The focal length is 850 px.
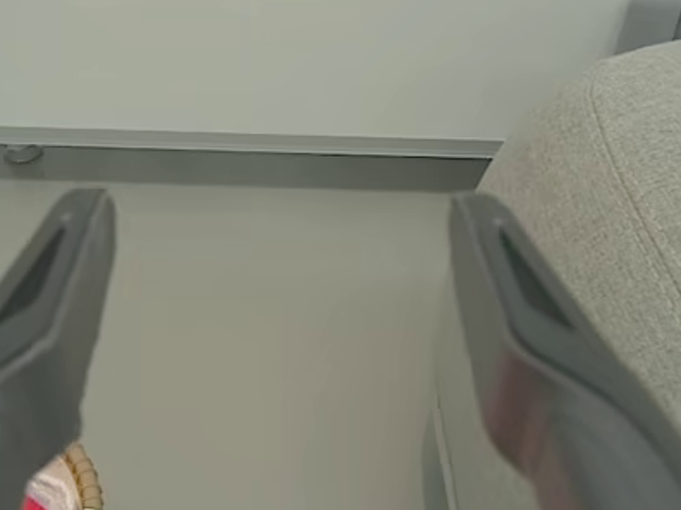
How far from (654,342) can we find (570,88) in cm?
15.3

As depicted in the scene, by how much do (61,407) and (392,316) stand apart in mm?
611

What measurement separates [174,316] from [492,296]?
0.61m

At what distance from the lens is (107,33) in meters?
0.65

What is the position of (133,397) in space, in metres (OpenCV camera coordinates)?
(-0.152, 0.105, 0.624)

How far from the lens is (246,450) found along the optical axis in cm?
60.2

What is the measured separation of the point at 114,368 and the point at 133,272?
9.9 cm

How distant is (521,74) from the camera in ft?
2.26

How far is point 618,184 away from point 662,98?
0.05 meters

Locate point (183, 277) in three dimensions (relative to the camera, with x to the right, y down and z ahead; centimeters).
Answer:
(-13.2, 1.9, 70.9)

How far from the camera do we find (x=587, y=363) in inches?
3.33

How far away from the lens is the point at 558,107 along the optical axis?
393mm

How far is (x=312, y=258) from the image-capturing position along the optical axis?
73.1 centimetres

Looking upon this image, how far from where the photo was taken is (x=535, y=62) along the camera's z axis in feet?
2.23

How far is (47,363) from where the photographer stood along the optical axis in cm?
8.3

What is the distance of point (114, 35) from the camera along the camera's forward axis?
0.65m

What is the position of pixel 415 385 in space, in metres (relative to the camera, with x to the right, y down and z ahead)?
(0.054, 0.095, 0.648)
